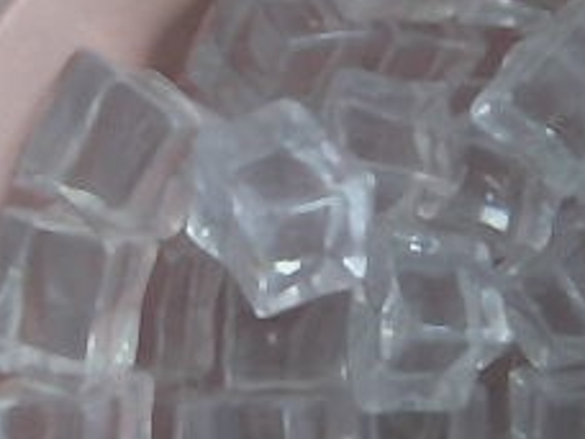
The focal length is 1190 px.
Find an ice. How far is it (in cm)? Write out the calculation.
Position in the image: (283, 206)
Endpoints: (211, 126), (352, 286)
Span in pixels = sqrt((352 - 211)**2 + (286 - 126)**2) = 213 px
Physical span ~ 3.4 cm
Depth = focal length * physical span / span in pixels = 1190 * 3.4 / 213 = 19.0 cm
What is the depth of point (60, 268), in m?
0.18
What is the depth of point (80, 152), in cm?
17.7
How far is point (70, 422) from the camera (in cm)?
18.0
